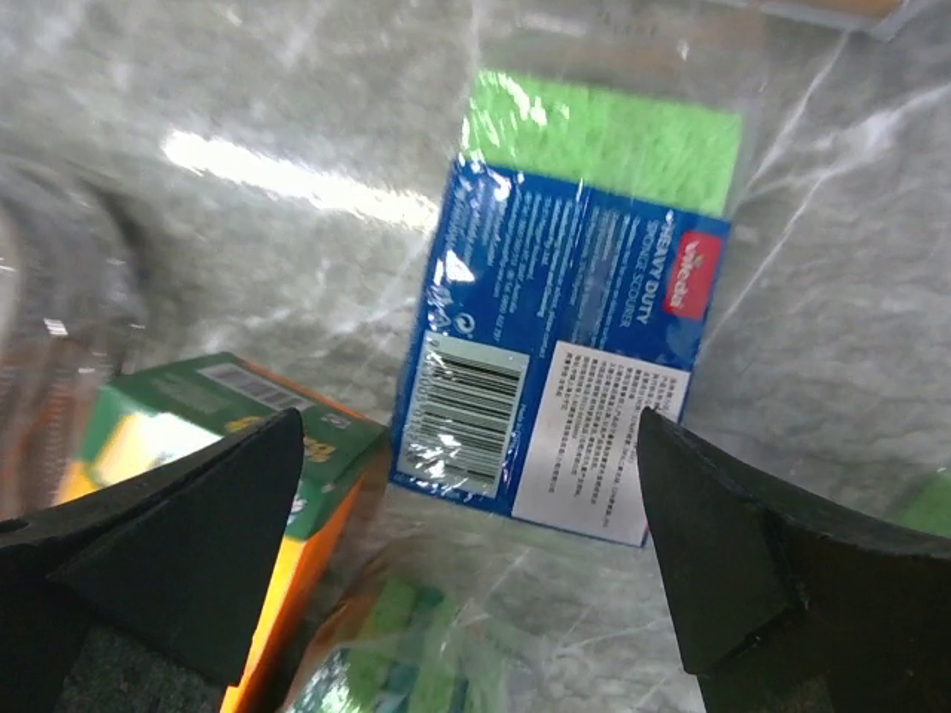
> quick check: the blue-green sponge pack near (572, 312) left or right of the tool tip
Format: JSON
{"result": "right"}
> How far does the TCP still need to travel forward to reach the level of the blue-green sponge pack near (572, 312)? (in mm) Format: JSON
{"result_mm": 24}
